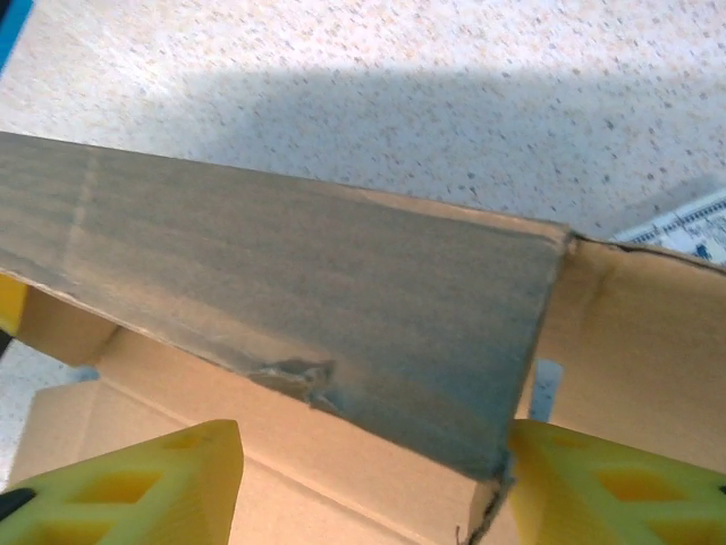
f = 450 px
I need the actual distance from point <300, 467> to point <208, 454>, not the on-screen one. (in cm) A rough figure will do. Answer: 17
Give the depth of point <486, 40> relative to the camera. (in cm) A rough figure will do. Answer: 29
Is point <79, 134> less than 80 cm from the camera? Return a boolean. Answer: True
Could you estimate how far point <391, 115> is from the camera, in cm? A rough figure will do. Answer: 30
